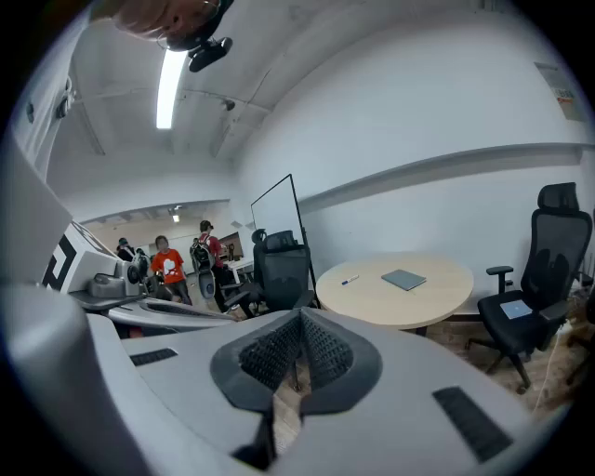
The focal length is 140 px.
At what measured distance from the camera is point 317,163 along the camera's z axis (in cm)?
154.9

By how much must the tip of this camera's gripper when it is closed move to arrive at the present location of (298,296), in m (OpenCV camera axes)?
(0.013, 0.446, 1.050)

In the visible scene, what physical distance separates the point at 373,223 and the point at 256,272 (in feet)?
4.427

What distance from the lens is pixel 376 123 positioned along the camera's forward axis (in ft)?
3.222

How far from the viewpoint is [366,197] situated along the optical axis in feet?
4.429

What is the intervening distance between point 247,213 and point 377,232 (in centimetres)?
264.9

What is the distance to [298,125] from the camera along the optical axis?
5.263ft

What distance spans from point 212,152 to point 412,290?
4.286m

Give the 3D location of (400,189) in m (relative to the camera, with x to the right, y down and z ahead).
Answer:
(0.949, -0.457, 1.098)

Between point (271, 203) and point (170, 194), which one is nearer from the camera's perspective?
point (271, 203)

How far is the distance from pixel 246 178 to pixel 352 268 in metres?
2.822

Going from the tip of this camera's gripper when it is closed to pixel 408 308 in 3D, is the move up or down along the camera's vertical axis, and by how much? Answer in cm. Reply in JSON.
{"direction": "down", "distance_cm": 23.8}

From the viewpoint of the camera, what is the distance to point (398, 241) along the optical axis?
119.9cm

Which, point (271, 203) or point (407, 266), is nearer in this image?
point (407, 266)

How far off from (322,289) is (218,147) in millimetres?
3514

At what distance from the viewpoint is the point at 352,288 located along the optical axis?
771mm

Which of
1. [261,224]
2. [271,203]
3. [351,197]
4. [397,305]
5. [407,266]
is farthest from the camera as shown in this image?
[261,224]

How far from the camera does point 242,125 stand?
6.929ft

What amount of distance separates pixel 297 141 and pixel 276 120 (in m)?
0.713

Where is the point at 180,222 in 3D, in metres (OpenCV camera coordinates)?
(-4.455, -0.592, 4.406)

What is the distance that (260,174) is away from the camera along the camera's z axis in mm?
2433

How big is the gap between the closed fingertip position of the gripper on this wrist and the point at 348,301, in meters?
0.666

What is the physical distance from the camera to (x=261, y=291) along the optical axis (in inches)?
53.38

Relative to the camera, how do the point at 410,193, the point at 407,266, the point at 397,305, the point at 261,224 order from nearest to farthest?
the point at 397,305, the point at 407,266, the point at 410,193, the point at 261,224

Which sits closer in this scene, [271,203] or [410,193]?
[410,193]

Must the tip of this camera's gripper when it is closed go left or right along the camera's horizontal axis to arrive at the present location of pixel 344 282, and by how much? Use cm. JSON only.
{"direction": "right", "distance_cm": 31.5}

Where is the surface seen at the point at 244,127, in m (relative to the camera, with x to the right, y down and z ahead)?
(-1.047, -2.141, 2.206)
